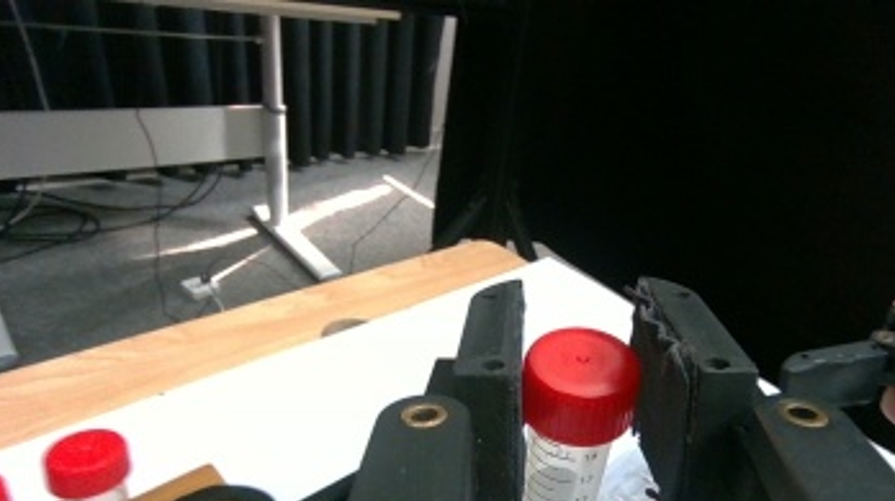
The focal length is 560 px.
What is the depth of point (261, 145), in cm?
160.9
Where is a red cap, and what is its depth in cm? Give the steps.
Location: (88, 456)
Edge pixels: (77, 435), (97, 494)
Apparent size = sqrt((97 - 77)^2 + (494 - 435)^2) = 62 px
Real size ≈ 2.0 cm
Depth = focal length * real size / apparent size = 560 * 2.0 / 62 = 18.1 cm
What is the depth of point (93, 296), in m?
1.324
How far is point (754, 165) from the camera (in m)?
1.106
